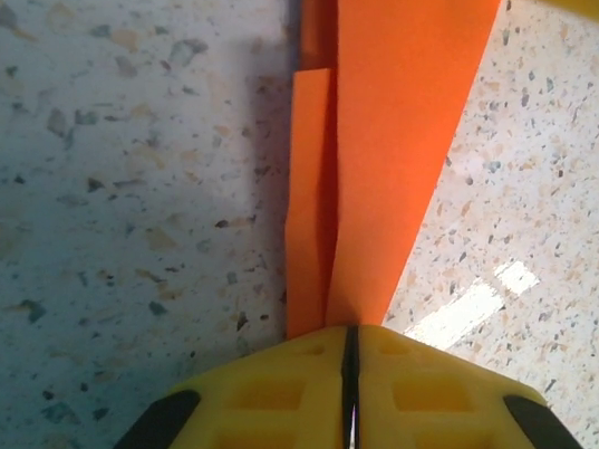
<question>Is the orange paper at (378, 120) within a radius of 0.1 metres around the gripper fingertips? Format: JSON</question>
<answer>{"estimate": true}</answer>
